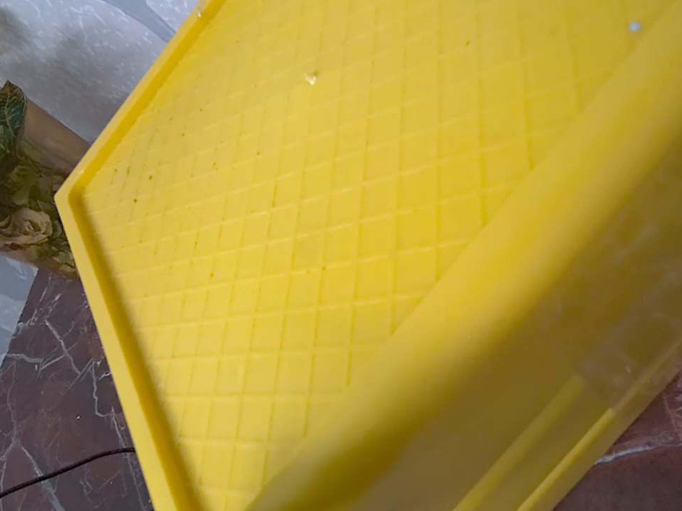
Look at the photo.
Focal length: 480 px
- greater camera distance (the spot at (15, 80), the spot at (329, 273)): the spot at (15, 80)
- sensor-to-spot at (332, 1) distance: 16 centimeters
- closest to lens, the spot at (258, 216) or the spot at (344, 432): the spot at (344, 432)
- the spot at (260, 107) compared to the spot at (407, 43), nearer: the spot at (407, 43)
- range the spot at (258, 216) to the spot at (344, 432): 7 centimeters
